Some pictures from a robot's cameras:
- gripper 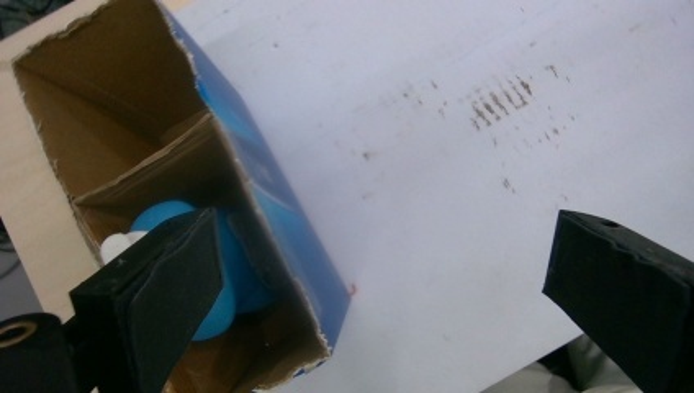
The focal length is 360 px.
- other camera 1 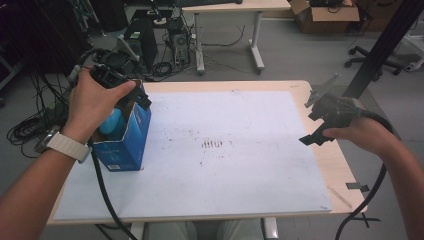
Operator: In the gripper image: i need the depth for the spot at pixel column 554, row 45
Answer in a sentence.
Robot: Seen from the camera, the spot at pixel column 554, row 45 lies at a depth of 0.37 m.
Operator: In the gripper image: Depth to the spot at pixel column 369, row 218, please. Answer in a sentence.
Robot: The scene depth at the spot at pixel column 369, row 218 is 0.36 m.
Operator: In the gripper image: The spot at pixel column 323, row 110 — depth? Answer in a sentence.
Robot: The camera sees the spot at pixel column 323, row 110 at a depth of 0.37 m.
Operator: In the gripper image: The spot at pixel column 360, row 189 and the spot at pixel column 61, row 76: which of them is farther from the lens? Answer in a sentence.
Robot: Of the spot at pixel column 360, row 189 and the spot at pixel column 61, row 76, the one farther from the camera is the spot at pixel column 360, row 189.
